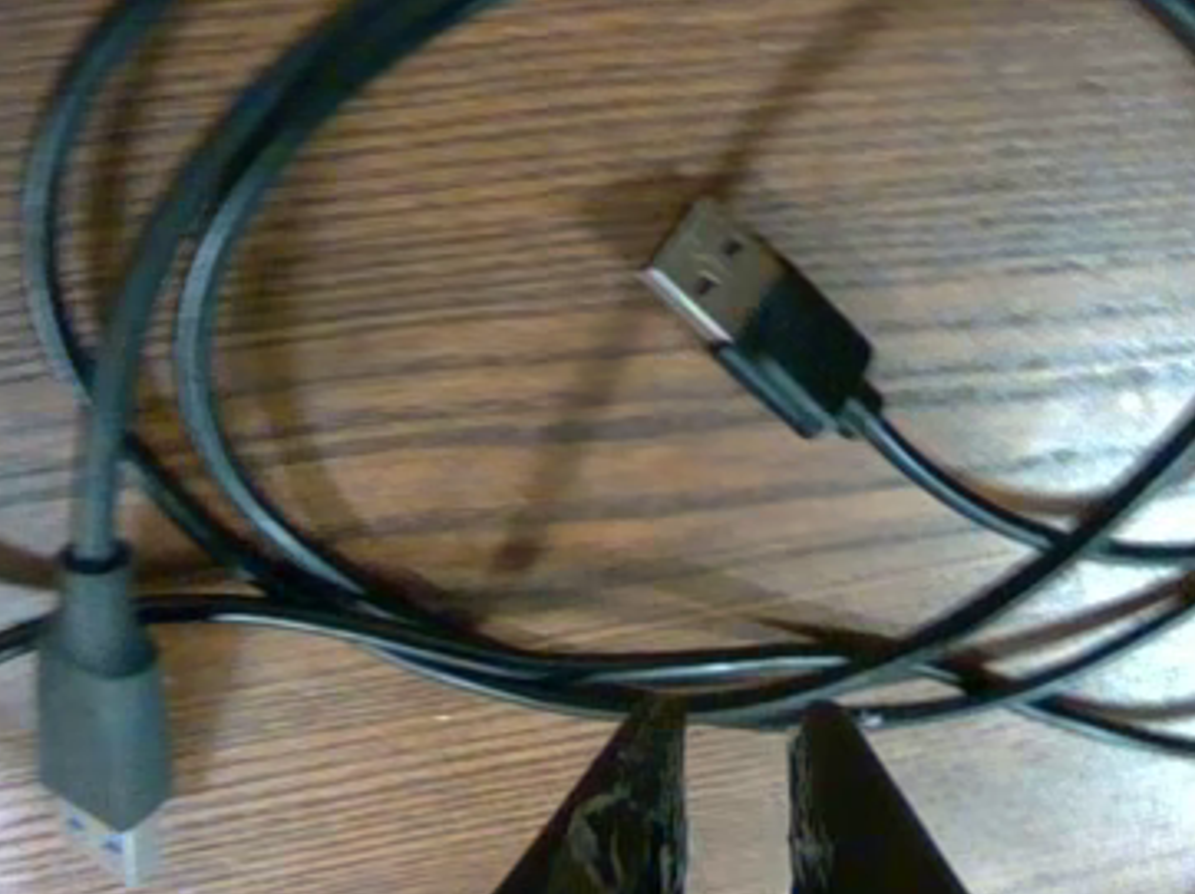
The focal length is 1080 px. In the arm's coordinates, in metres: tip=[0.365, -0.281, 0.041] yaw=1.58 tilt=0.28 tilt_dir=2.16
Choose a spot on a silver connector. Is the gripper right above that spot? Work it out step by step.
Silver connector: pixel (711, 272)
Spot straight below the gripper: (669, 522)
Offset right in the picture ≈ 0.005 m
Offset up in the picture ≈ 0.033 m
Picture right, in the arm's axes = (cos(yaw), sin(yaw)) = (cos(1.58), sin(1.58)) = (-0.009, 1.000)
Picture up, in the arm's axes = (-sin(yaw), cos(yaw)) = (-1.000, -0.009)
Move = offset right × picture right + offset up × picture up = 0.005 × (-0.009, 1.000) + 0.033 × (-1.000, -0.009) = (-0.033, 0.005) m
Goal = tip + move = (0.365, -0.281) + (-0.033, 0.005) = (0.332, -0.276) m
Distance to move = √((-0.033)² + 0.005²) = 0.033 m
Lined up (within 0.02 m)? 0.033 ≥ 0.02, so no
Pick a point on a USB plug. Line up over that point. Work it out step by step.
USB plug: pixel (784, 341)
Spot straight below the gripper: (669, 522)
Offset right in the picture ≈ 0.013 m
Offset up in the picture ≈ 0.026 m
Picture right, in the arm's axes = (cos(yaw), sin(yaw)) = (cos(1.58), sin(1.58)) = (-0.009, 1.000)
Picture up, in the arm's axes = (-sin(yaw), cos(yaw)) = (-1.000, -0.009)
Move = offset right × picture right + offset up × picture up = 0.013 × (-0.009, 1.000) + 0.026 × (-1.000, -0.009) = (-0.026, 0.013) m
Goal = tip + move = (0.365, -0.281) + (-0.026, 0.013) = (0.339, -0.268) m
Distance to move = √((-0.026)² + 0.013²) = 0.029 m
Lined up already (within 0.02 m)? 0.029 ≥ 0.02, so no
